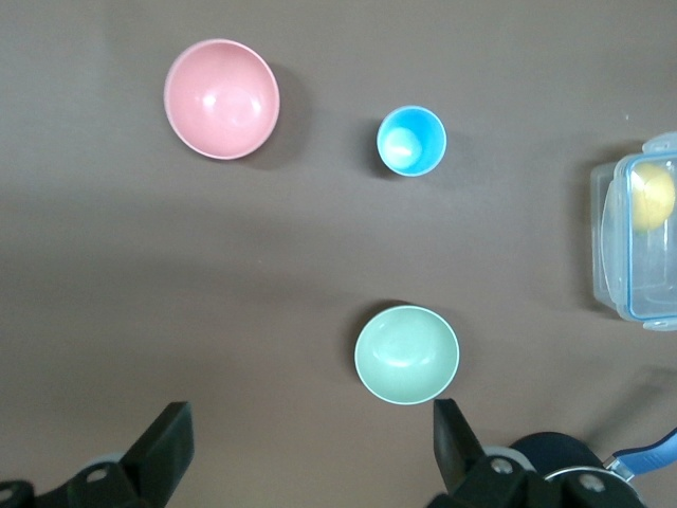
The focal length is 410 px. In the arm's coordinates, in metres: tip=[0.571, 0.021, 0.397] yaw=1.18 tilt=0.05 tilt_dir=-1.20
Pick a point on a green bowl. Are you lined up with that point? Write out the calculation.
Green bowl: at (407, 354)
Going straight down, the gripper lands at: (340, 255)
Gap right in the image ≈ 0.093 m
Gap up in the image ≈ -0.139 m
Image right, in the arm's axes = (cos(yaw), sin(yaw)) = (cos(1.18), sin(1.18)) = (0.381, 0.925)
Image up, in the arm's axes = (-sin(yaw), cos(yaw)) = (-0.925, 0.381)
Move = gap right × image right + gap up × image up = 0.093 × (0.381, 0.925) + (-0.139) × (-0.925, 0.381) = (0.164, 0.033) m
New position = tip + move = (0.571, 0.021) + (0.164, 0.033) = (0.735, 0.054) m
Distance to move = √(0.164² + 0.033²) = 0.167 m
Lined up (within 0.02 m)? 0.167 ≥ 0.02, so no
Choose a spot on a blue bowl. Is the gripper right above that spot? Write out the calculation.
Blue bowl: at (413, 137)
Going straight down, the gripper lands at: (340, 255)
Gap right in the image ≈ 0.095 m
Gap up in the image ≈ 0.155 m
Image right, in the arm's axes = (cos(yaw), sin(yaw)) = (cos(1.18), sin(1.18)) = (0.381, 0.925)
Image up, in the arm's axes = (-sin(yaw), cos(yaw)) = (-0.925, 0.381)
Move = gap right × image right + gap up × image up = 0.095 × (0.381, 0.925) + 0.155 × (-0.925, 0.381) = (-0.107, 0.147) m
New position = tip + move = (0.571, 0.021) + (-0.107, 0.147) = (0.464, 0.168) m
Distance to move = √((-0.107)² + 0.147²) = 0.182 m
Lined up (within 0.02 m)? 0.182 ≥ 0.02, so no
